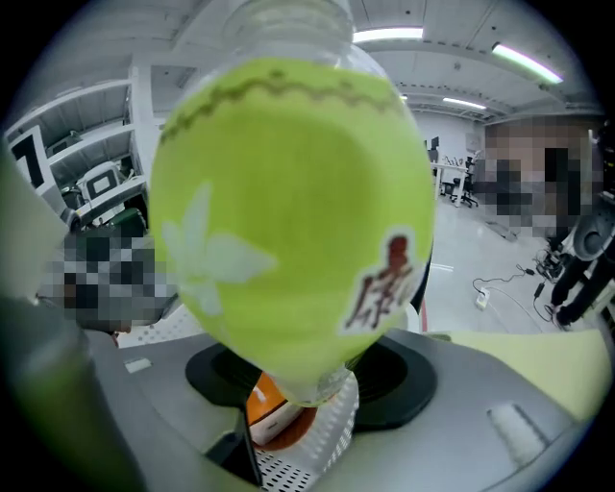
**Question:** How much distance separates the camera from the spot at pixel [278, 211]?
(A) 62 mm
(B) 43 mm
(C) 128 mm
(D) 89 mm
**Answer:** A

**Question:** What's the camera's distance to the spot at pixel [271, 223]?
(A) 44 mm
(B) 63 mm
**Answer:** B

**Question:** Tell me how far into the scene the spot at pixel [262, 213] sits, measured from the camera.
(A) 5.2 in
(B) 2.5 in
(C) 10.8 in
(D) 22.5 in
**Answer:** B

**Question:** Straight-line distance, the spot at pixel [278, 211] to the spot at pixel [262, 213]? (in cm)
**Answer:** 0.7 cm

